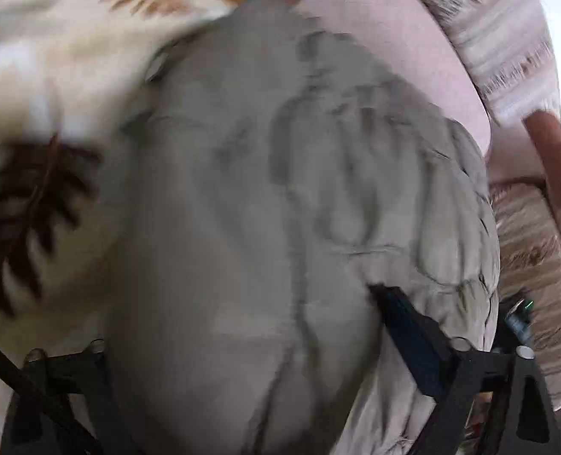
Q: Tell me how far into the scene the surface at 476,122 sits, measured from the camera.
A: Depth: 47.3 centimetres.
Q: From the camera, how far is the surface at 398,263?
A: Roughly 11.8 centimetres from the viewpoint.
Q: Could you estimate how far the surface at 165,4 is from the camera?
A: I'd estimate 14.7 centimetres.
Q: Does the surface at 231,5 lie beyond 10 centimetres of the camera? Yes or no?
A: Yes
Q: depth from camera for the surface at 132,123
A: Maybe 12.3 centimetres.
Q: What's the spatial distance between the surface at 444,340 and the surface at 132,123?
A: About 18.0 centimetres, straight-line.
